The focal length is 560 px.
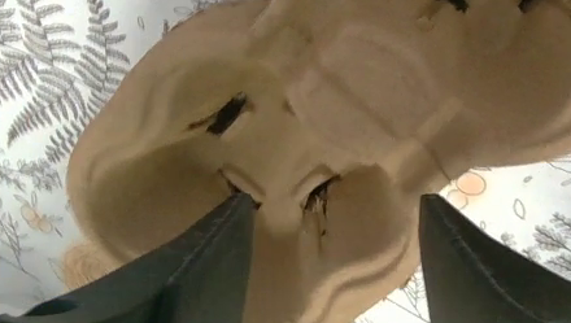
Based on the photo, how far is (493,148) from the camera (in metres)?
0.143

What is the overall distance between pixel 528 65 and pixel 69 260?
0.856 ft

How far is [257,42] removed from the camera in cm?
15.1

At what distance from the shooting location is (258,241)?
0.196m

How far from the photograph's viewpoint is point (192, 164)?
0.196 meters

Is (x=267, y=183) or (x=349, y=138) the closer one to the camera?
(x=349, y=138)

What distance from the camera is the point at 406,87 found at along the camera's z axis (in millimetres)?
146

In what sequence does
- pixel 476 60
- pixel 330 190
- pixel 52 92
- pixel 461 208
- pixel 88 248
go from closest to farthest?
pixel 476 60 → pixel 330 190 → pixel 461 208 → pixel 52 92 → pixel 88 248

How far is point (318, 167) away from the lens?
184mm

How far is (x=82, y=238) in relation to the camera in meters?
0.306

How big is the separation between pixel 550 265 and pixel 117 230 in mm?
184

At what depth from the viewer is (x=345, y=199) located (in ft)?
0.587

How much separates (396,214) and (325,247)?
29 millimetres

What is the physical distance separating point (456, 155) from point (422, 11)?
0.134 ft

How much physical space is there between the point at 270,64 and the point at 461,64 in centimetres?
5.3

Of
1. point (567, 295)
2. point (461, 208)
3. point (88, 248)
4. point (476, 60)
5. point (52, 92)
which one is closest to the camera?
point (567, 295)

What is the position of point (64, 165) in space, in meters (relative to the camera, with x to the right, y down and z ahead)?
(-0.108, 0.001, 0.287)

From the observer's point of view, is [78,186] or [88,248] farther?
[88,248]

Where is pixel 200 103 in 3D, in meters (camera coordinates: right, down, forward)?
(-0.026, -0.018, 0.175)

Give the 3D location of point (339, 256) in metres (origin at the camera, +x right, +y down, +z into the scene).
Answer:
(0.017, 0.029, 0.174)

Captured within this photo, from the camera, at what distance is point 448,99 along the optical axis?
0.145m

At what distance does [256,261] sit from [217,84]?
2.46 inches
